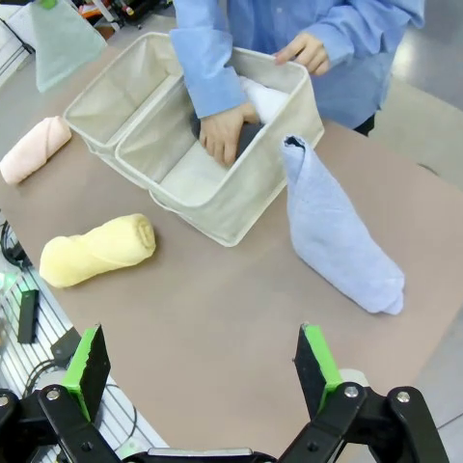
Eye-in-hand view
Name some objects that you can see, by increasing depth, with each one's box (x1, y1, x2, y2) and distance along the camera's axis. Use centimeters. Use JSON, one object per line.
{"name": "blue rolled towel", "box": [282, 136, 405, 314], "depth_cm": 39.9}
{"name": "light green cloth", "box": [31, 0, 106, 93], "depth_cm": 53.0}
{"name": "white towel", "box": [239, 76, 289, 124], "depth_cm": 54.5}
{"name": "yellow rolled towel", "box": [40, 214, 155, 288], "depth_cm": 56.1}
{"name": "beige fabric storage bin", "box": [116, 48, 323, 246], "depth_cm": 64.5}
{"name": "beige fabric storage bin", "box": [64, 33, 182, 167], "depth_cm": 74.4}

